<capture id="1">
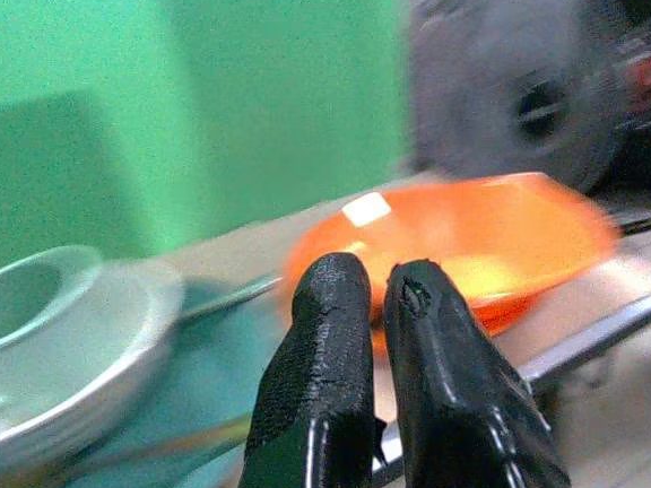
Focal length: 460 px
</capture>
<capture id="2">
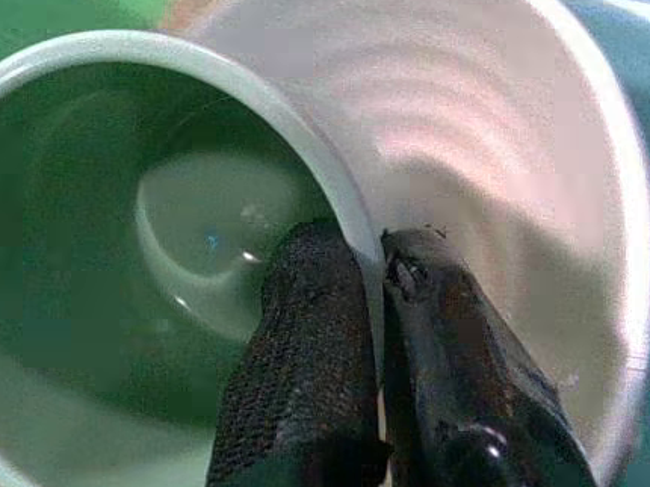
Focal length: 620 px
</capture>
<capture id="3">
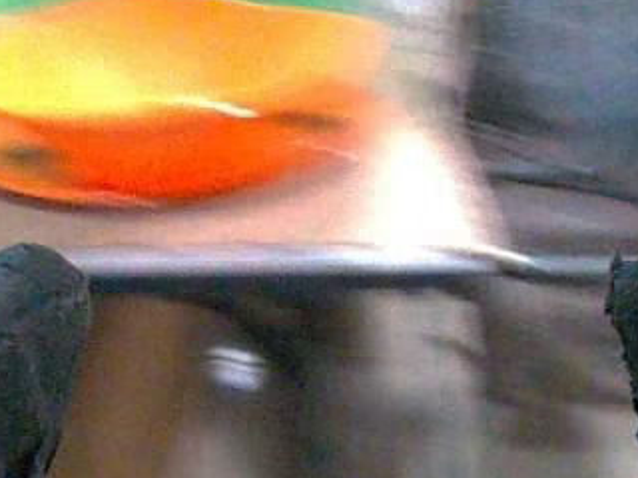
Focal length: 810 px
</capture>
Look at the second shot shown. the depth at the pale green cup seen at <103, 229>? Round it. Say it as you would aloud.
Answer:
thirteen centimetres
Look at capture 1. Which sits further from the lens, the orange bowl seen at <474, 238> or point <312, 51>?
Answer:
point <312, 51>
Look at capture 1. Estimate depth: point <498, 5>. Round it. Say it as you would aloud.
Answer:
seventy-two centimetres
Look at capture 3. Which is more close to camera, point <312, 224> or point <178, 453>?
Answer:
point <312, 224>
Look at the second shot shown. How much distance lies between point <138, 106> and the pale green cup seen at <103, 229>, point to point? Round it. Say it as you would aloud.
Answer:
three centimetres
